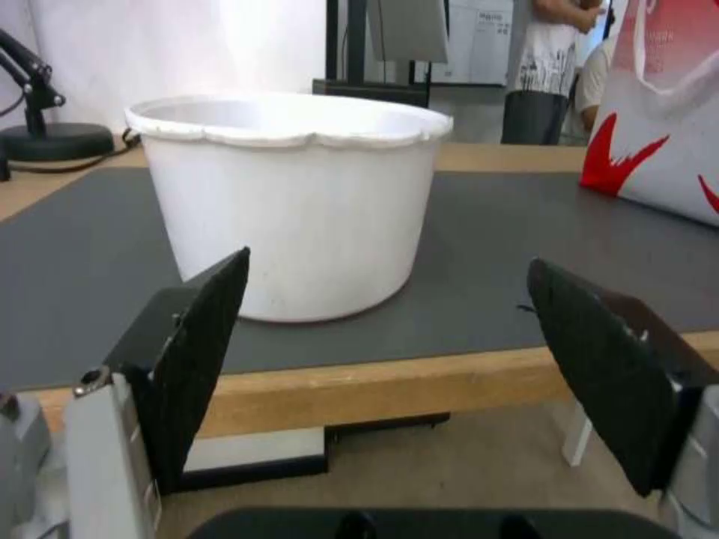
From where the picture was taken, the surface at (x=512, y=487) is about 114.0 cm away.
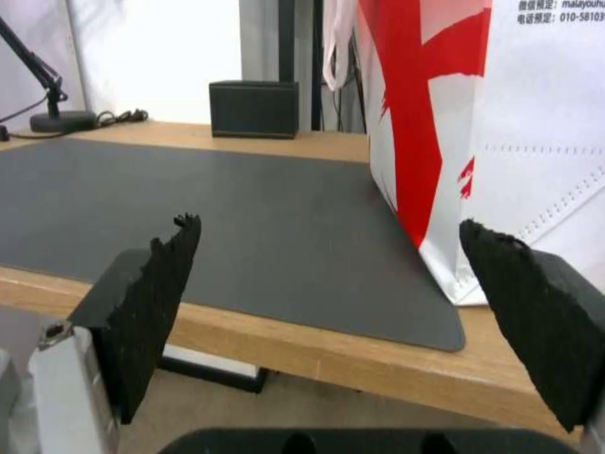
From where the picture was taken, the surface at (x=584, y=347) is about 7.1 cm away.
